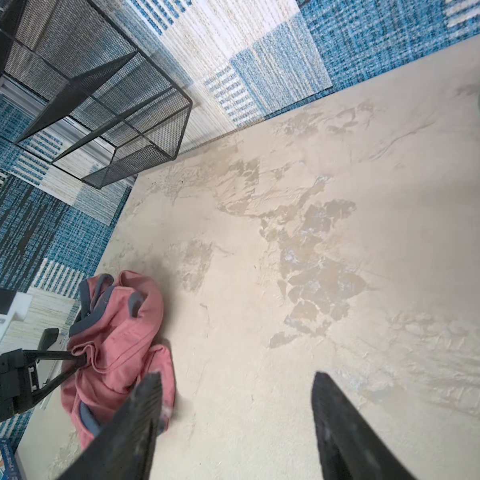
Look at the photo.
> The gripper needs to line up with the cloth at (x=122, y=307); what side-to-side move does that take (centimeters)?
16.7 centimetres to the left
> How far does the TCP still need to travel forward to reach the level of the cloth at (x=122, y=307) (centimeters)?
25.6 centimetres
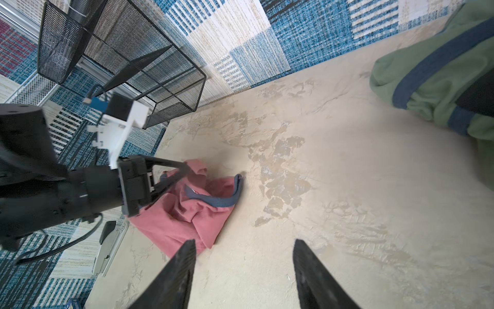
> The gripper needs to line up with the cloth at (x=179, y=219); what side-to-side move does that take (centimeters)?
12.5 centimetres to the left
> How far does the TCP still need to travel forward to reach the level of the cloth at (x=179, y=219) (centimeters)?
19.0 centimetres
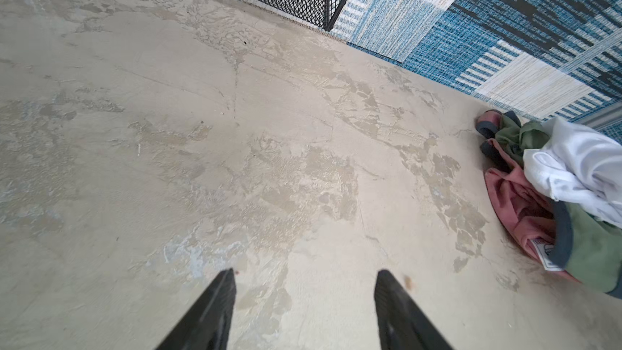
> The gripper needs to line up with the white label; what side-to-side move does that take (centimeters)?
34.3 centimetres to the right
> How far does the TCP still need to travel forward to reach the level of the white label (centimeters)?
18.2 centimetres
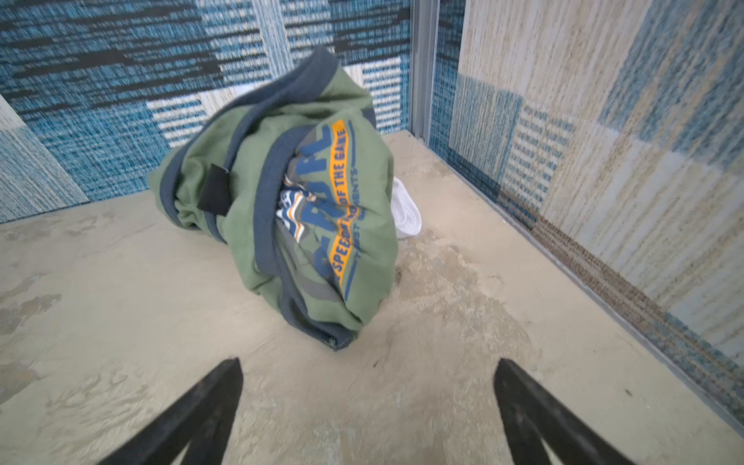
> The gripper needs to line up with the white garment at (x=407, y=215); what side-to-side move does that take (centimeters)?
4.2 centimetres to the right
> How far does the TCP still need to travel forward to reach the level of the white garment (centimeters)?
17.6 centimetres
